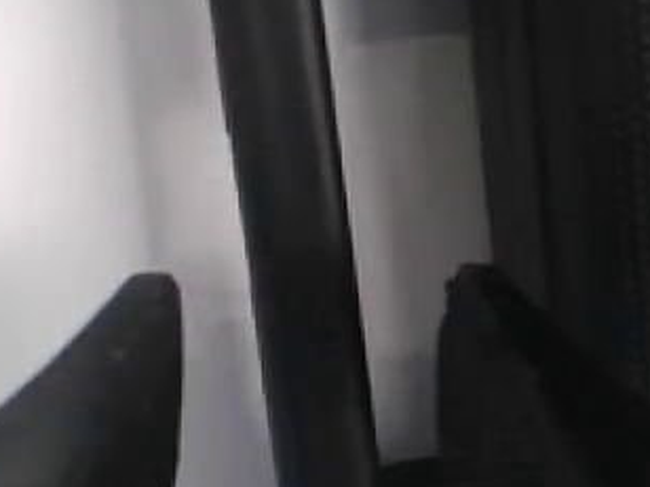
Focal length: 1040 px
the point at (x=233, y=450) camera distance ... 18.5 centimetres.
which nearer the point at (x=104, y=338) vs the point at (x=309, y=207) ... The point at (x=104, y=338).
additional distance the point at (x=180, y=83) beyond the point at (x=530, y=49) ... 3.7 centimetres.
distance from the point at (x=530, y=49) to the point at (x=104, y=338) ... 6.3 centimetres.
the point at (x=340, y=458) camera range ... 14.1 centimetres.
